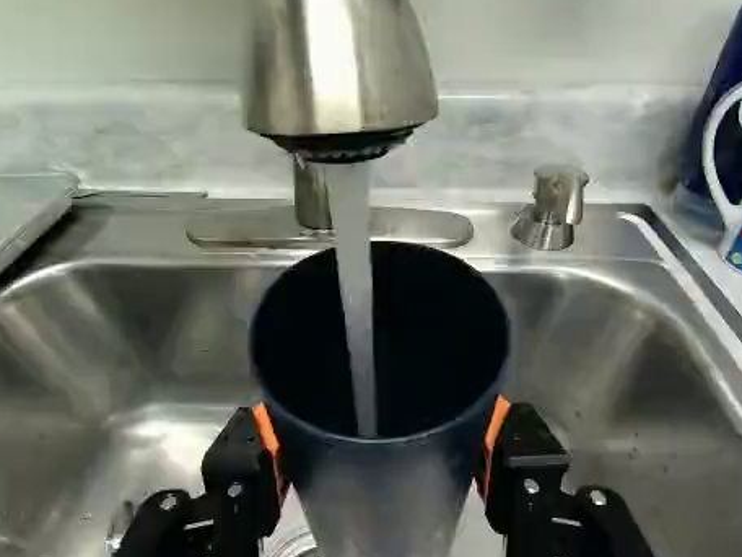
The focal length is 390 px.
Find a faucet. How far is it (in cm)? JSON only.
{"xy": [337, 87], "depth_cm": 8.7}
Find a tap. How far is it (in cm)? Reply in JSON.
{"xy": [544, 225], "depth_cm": 32.8}
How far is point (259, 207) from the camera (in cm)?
36.6
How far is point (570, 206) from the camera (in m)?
0.31
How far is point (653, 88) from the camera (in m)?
0.34
